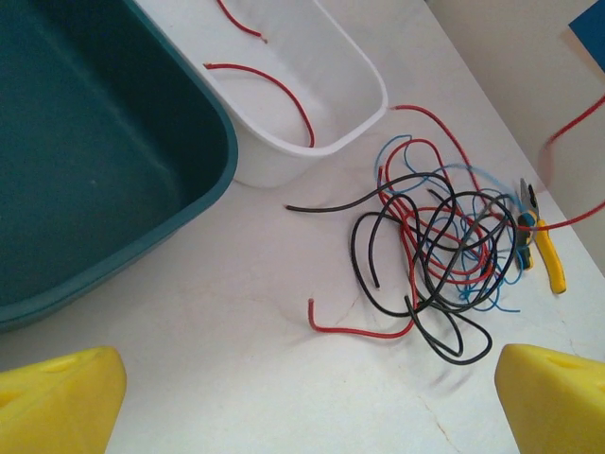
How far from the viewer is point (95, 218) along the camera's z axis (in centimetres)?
20.4

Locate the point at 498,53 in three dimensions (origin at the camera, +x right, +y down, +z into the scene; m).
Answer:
(0.340, -0.301, 0.640)

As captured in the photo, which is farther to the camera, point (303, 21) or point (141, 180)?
point (303, 21)

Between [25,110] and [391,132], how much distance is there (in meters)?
0.323

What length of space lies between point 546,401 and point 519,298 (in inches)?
14.34

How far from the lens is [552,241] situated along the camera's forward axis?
491mm

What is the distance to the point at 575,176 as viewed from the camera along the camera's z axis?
0.588 meters

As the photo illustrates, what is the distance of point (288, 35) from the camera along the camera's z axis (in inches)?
13.25

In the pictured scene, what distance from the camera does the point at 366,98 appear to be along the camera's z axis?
0.313 metres

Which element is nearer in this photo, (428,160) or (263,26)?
(263,26)

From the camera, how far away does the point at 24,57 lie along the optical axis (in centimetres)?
22.3

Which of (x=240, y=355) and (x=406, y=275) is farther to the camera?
(x=406, y=275)

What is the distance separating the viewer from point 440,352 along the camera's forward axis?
0.284 metres

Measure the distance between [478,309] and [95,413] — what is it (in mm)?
337

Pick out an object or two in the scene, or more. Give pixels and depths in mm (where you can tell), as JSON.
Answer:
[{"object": "cables", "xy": [440, 237]}, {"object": "white tray", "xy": [294, 164], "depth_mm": 238}, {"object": "bench", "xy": [237, 285], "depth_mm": 233}]

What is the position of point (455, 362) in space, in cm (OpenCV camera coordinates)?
(12.0, 10.7, 29.1)

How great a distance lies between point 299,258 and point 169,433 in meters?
0.132

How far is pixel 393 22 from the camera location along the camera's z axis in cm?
54.4
